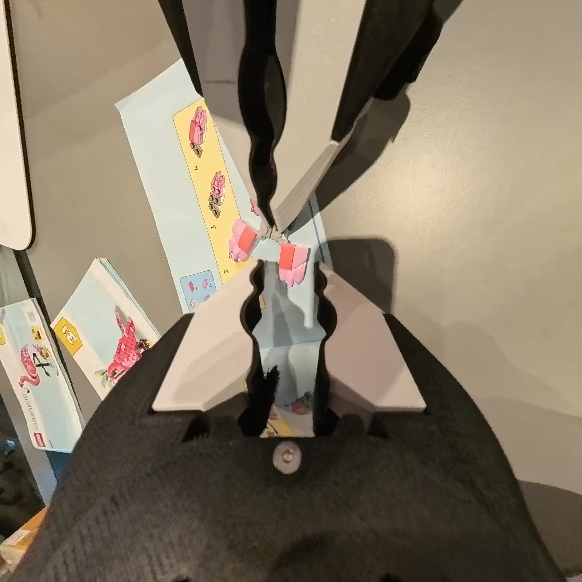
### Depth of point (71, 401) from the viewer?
0.282m

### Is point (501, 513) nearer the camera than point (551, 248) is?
Yes

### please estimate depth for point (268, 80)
0.105m

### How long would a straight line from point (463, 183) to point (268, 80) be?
0.104m

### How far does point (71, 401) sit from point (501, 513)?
0.386m

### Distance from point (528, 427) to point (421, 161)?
0.158m

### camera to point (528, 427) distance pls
0.137m

